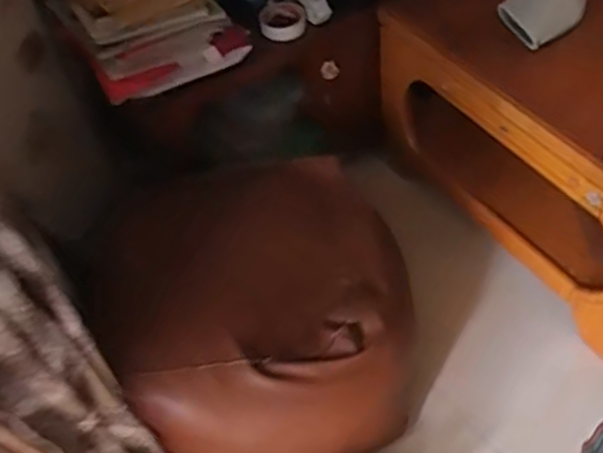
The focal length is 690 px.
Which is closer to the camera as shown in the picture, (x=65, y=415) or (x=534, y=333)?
(x=65, y=415)

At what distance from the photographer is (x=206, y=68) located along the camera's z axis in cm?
135.6

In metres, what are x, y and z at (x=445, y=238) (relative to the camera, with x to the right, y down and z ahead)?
(0.346, 0.029, 1.636)

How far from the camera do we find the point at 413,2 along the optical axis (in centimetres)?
143.7

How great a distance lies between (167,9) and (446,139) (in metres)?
0.65

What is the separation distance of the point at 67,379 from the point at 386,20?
3.047 ft

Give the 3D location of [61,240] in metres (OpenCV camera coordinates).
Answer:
(-0.515, 0.033, 1.533)

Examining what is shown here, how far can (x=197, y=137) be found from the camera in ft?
4.74

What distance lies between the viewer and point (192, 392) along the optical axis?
110.1cm

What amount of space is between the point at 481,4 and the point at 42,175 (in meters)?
0.95

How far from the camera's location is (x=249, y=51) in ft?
4.47

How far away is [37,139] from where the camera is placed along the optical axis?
1.41 meters

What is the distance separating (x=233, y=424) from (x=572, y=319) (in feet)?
2.34

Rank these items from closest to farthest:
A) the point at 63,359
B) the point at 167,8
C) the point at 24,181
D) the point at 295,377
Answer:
the point at 63,359 → the point at 295,377 → the point at 167,8 → the point at 24,181

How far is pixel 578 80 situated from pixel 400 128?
459 mm

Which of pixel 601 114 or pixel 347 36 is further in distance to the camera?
pixel 347 36

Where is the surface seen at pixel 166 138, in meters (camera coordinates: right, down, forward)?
(-0.266, -0.174, 1.414)

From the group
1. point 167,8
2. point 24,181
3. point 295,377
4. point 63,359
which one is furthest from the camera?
point 24,181

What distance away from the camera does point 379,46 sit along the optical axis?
4.928 ft

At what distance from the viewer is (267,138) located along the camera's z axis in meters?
1.52

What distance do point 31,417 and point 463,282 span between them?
39.79 inches

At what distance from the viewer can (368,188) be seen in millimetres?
1651

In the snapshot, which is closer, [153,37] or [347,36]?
[153,37]
